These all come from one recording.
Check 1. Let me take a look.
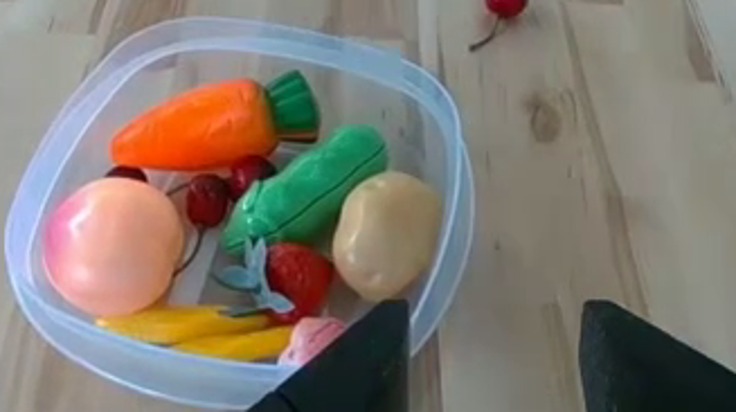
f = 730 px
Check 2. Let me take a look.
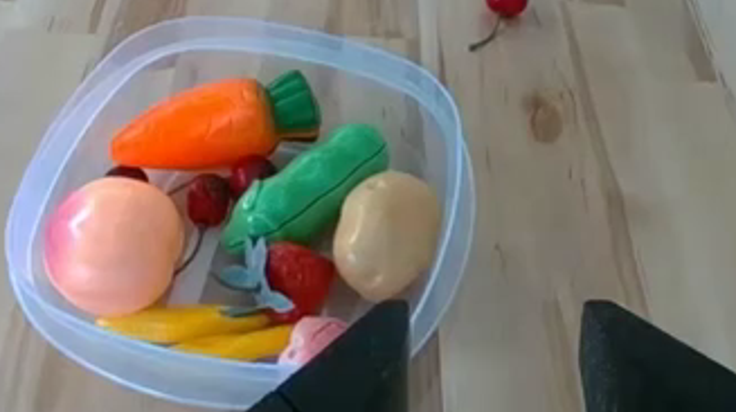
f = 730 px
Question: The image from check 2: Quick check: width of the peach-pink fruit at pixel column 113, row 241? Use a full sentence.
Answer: A gripper closing on the peach-pink fruit at pixel column 113, row 241 needs an opening of about 0.053 meters.

